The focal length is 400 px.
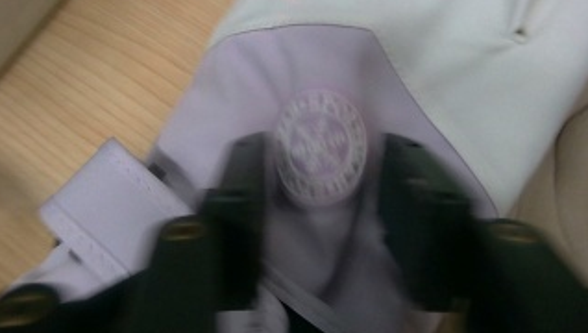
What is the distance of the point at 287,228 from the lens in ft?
0.356

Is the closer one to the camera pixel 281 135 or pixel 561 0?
pixel 281 135

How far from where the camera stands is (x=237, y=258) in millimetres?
76

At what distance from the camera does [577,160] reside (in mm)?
145

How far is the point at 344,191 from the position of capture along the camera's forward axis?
0.369ft

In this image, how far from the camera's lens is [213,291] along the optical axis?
56mm

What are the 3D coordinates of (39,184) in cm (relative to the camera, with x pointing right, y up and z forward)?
(-11.8, -0.8, 18.2)

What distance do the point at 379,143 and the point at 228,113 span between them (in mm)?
48

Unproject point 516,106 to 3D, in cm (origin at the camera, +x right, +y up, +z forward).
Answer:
(6.9, 1.9, 12.6)

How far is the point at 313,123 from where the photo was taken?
12.1 centimetres

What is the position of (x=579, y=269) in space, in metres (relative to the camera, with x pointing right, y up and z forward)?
(0.094, -0.034, 0.135)

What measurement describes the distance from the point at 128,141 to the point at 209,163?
0.087 m

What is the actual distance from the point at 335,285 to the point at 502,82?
0.271 feet

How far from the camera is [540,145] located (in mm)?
131

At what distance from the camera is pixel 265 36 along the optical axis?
13.7 centimetres

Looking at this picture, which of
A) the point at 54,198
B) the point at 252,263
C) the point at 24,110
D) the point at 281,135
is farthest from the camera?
the point at 24,110

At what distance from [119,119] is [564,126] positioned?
0.188 metres

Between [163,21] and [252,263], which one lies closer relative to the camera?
[252,263]

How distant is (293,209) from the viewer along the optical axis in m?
0.112

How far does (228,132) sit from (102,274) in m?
0.056

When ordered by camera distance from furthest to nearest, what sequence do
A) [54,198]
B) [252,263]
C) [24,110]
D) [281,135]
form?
[24,110] → [281,135] → [54,198] → [252,263]

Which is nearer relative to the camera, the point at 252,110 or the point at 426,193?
the point at 426,193

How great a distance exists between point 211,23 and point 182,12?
19mm
